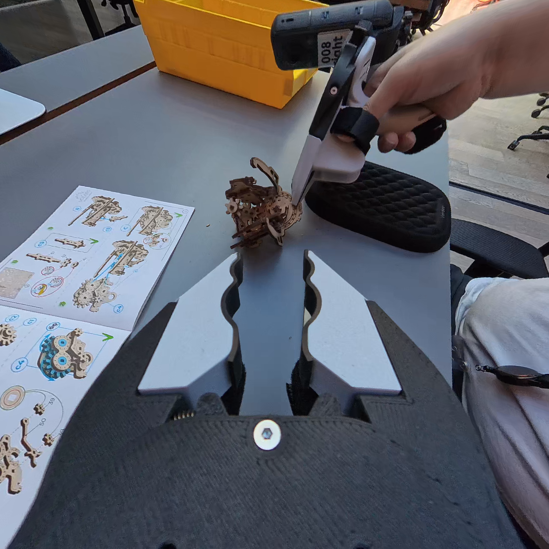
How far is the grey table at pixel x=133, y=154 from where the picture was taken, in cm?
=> 31.6
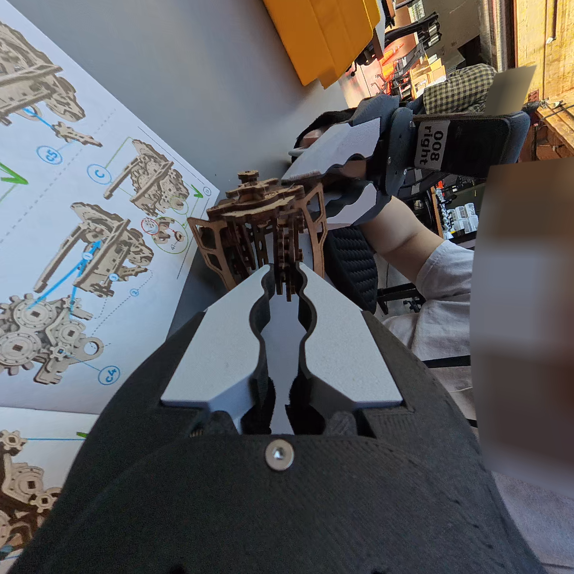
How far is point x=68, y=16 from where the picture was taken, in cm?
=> 12.3
